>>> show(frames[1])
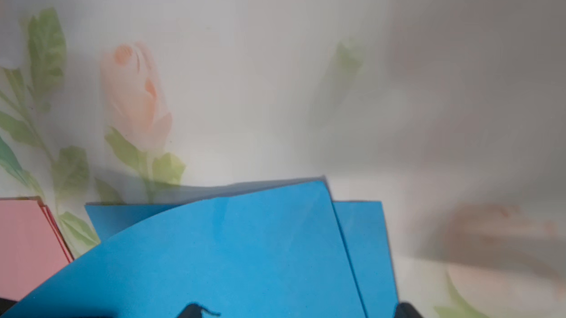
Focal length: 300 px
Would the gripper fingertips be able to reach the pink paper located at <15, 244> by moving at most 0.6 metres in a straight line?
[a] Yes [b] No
a
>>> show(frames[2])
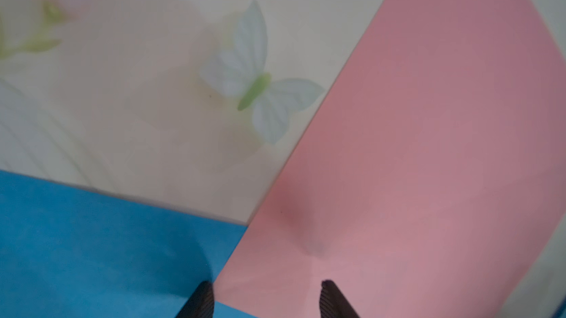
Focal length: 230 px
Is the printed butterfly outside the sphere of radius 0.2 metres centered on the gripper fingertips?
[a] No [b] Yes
a
